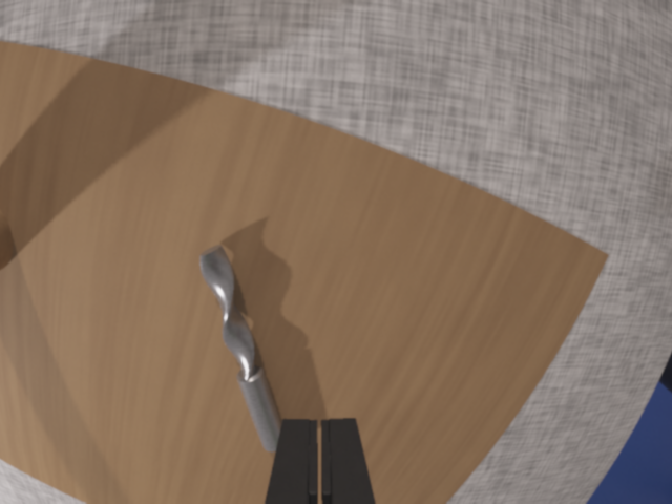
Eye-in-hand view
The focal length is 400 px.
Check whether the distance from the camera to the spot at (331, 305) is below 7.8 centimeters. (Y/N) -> N
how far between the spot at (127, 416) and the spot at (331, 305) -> Estimated: 12.1 centimeters.
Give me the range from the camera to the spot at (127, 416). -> It's 17.1 centimeters away.
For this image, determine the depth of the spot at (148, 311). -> The depth is 15.3 centimeters.
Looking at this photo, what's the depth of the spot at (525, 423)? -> 18.8 centimeters from the camera.
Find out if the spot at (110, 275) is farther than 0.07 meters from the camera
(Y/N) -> Y
